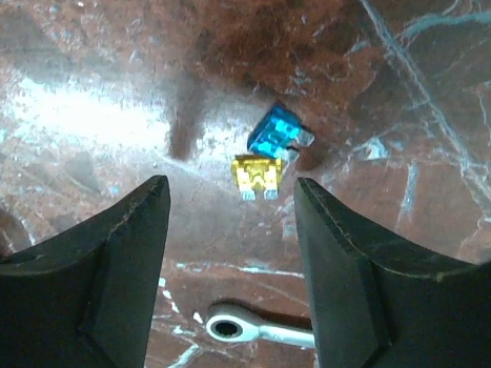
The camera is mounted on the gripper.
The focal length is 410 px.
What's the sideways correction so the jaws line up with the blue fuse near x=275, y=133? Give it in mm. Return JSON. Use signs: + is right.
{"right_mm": 20}
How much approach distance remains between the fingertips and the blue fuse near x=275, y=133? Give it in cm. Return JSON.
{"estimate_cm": 1.2}
